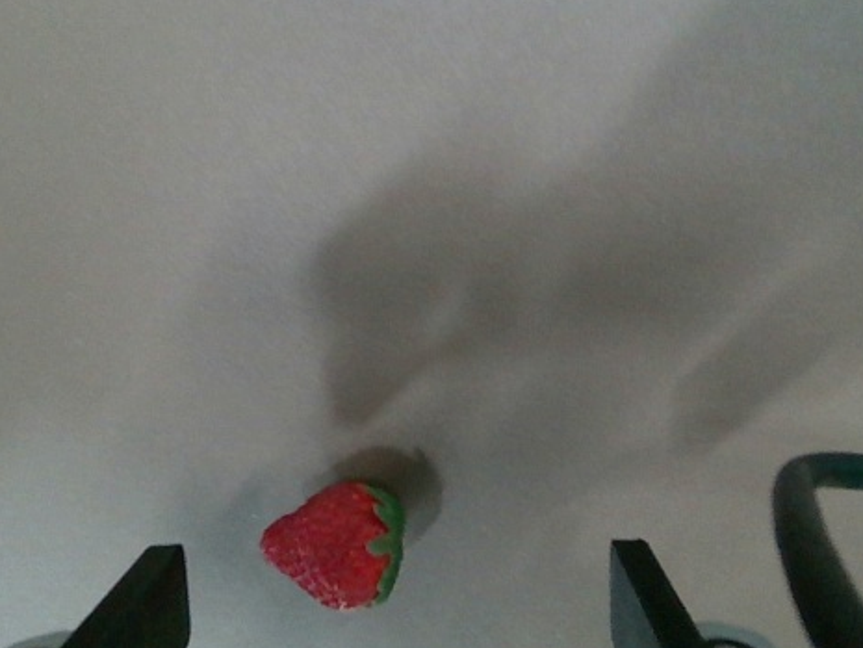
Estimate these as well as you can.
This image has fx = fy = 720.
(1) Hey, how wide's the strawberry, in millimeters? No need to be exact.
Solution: around 31 mm
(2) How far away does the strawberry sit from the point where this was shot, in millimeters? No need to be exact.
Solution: around 180 mm
